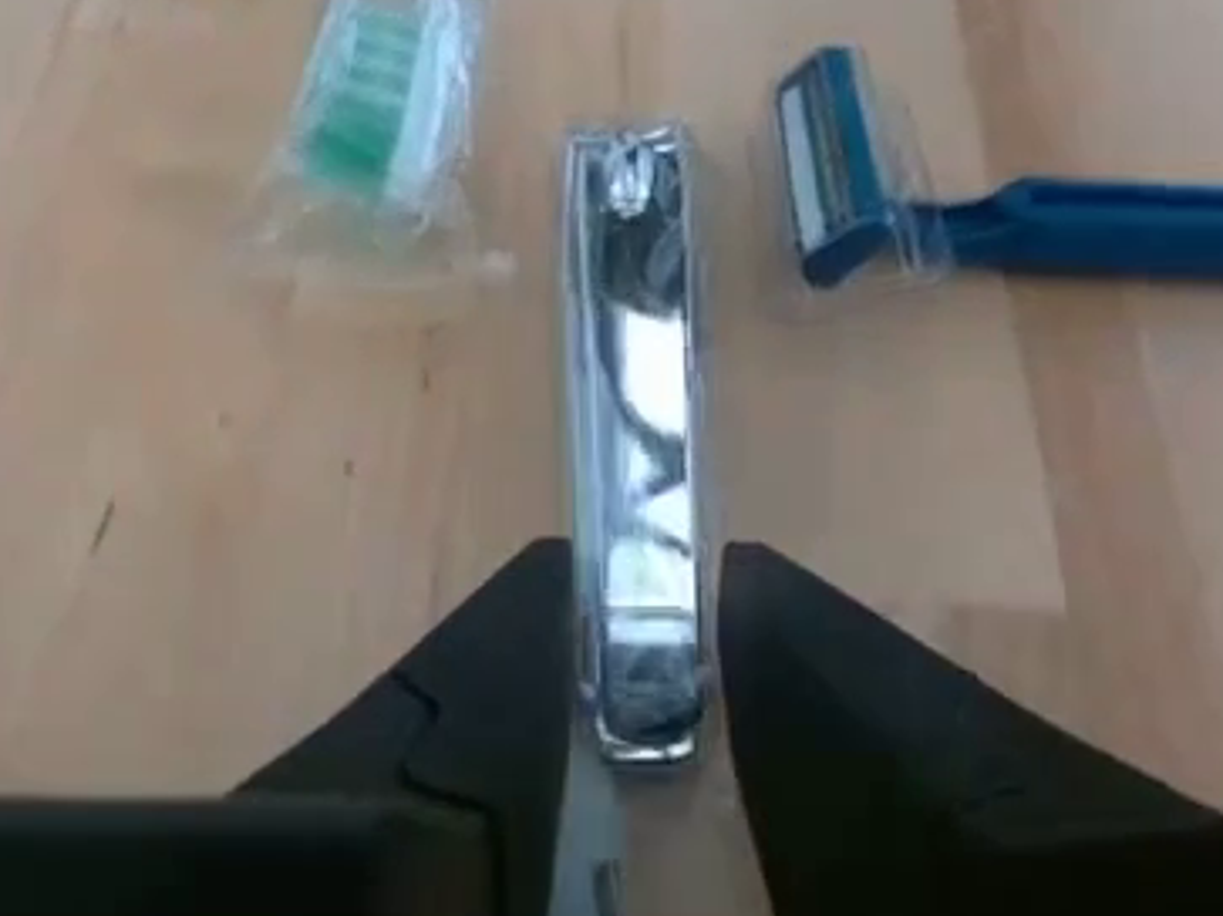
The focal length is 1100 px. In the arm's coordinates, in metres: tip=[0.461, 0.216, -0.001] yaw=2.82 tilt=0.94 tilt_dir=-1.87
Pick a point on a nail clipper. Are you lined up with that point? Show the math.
Nail clipper: pixel (631, 469)
Spot straight below the gripper: (667, 582)
Error right in the picture ≈ -0.003 m
Error up in the picture ≈ 0.013 m
Picture right, in the arm's axes = (cos(yaw), sin(yaw)) = (cos(2.82), sin(2.82)) = (-0.949, 0.316)
Picture up, in the arm's axes = (-sin(yaw), cos(yaw)) = (-0.316, -0.949)
Move = error right · picture right + error up · picture up = -0.003 · (-0.949, 0.316) + 0.013 · (-0.316, -0.949) = (-0.001, -0.013) m
Target = tip + move = (0.461, 0.216) + (-0.001, -0.013) = (0.460, 0.203) m
Distance to move = √((-0.001)² + (-0.013)²) = 0.013 m
Lined up (within 0.02 m)? 0.013 < 0.02, so yes
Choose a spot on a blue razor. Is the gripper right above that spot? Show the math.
Blue razor: pixel (1180, 227)
Spot straight below the gripper: (667, 582)
Error right in the picture ≈ 0.065 m
Error up in the picture ≈ 0.047 m
Picture right, in the arm's axes = (cos(yaw), sin(yaw)) = (cos(2.82), sin(2.82)) = (-0.949, 0.316)
Picture up, in the arm's axes = (-sin(yaw), cos(yaw)) = (-0.316, -0.949)
Move = error right · picture right + error up · picture up = 0.065 · (-0.949, 0.316) + 0.047 · (-0.316, -0.949) = (-0.077, -0.024) m
Target = tip + move = (0.461, 0.216) + (-0.077, -0.024) = (0.384, 0.192) m
Distance to move = √((-0.077)² + (-0.024)²) = 0.081 m
Lined up (within 0.02 m)? 0.081 ≥ 0.02, so no
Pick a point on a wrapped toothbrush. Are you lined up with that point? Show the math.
Wrapped toothbrush: pixel (379, 89)
Spot straight below the gripper: (667, 582)
Error right in the picture ≈ -0.035 m
Error up in the picture ≈ 0.068 m
Picture right, in the arm's axes = (cos(yaw), sin(yaw)) = (cos(2.82), sin(2.82)) = (-0.949, 0.316)
Picture up, in the arm's axes = (-sin(yaw), cos(yaw)) = (-0.316, -0.949)
Move = error right · picture right + error up · picture up = -0.035 · (-0.949, 0.316) + 0.068 · (-0.316, -0.949) = (0.012, -0.076) m
Target = tip + move = (0.461, 0.216) + (0.012, -0.076) = (0.473, 0.140) m
Distance to move = √(0.012² + (-0.076)²) = 0.077 m
Lined up (within 0.02 m)? 0.077 ≥ 0.02, so no
